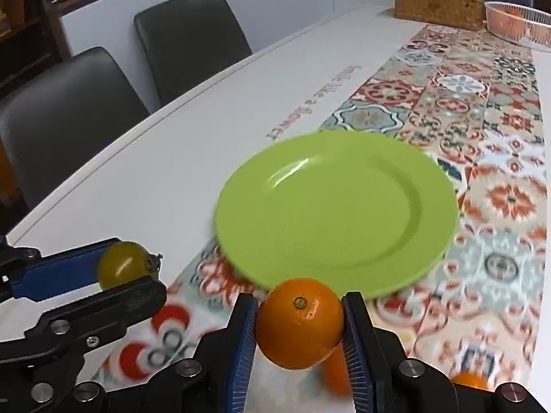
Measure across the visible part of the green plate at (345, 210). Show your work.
True size ≈ 21.6 cm
Opposite edges: (218, 202), (457, 222)
Apparent size = √((457 - 218)² + (222 - 202)²) = 240 px
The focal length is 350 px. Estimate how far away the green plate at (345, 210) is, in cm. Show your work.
Depth = focal length · true size / apparent size = 350 · 21.6 / 240 = 31.5 cm
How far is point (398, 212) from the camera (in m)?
0.31
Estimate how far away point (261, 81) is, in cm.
58.8
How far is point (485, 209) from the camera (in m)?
0.30
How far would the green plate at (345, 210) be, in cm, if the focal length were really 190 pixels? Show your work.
Depth = focal length · true size / apparent size = 190 · 21.6 / 240 = 17.1 cm
